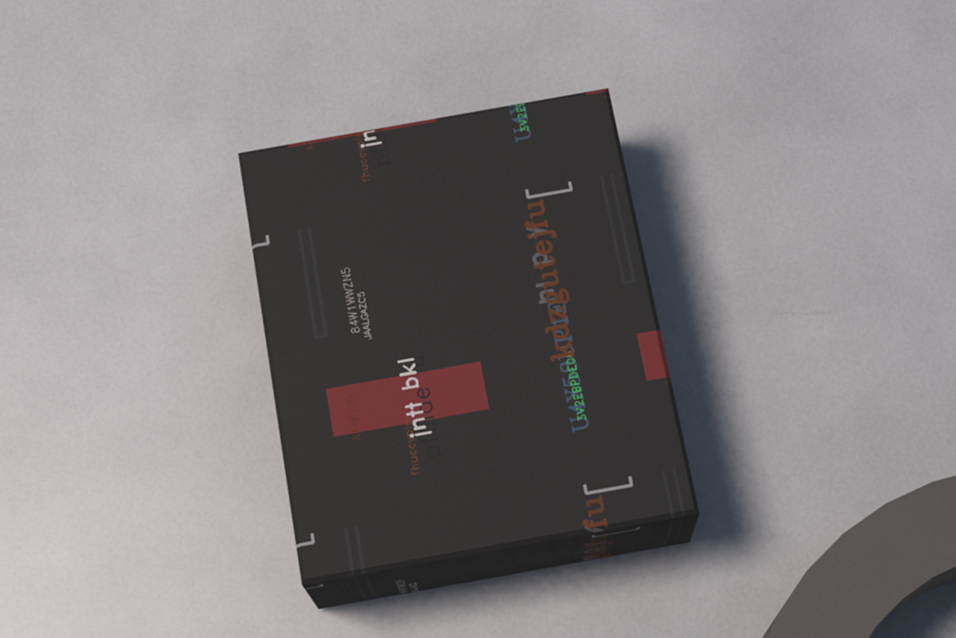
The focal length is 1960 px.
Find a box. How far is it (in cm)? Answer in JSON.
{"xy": [464, 350], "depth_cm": 34.7}
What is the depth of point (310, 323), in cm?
35.0
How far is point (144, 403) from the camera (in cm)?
37.4
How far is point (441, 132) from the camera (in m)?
0.36
